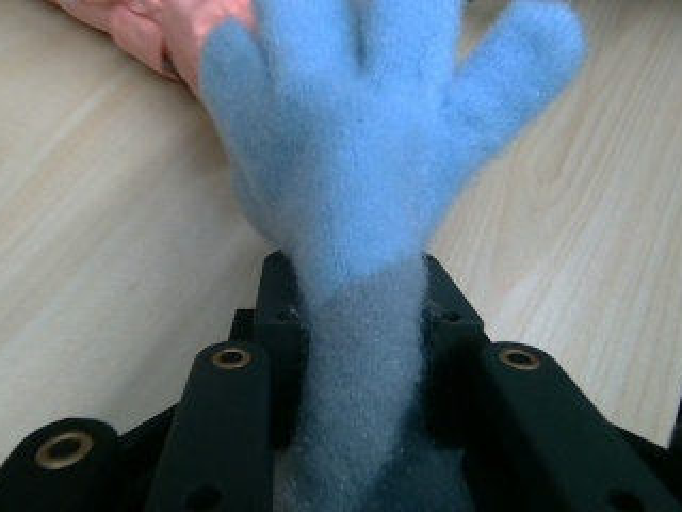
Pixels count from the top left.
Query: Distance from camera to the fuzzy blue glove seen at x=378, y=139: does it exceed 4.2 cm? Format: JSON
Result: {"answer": true}
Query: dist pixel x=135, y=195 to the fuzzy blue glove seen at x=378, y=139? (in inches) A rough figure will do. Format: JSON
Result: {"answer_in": 4}
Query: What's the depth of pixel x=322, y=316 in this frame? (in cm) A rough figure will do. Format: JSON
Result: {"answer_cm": 8}
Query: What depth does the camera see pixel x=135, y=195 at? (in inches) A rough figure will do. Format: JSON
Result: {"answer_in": 6}
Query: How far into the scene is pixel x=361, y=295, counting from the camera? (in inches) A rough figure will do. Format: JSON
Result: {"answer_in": 3}
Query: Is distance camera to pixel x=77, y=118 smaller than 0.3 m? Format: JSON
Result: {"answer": true}
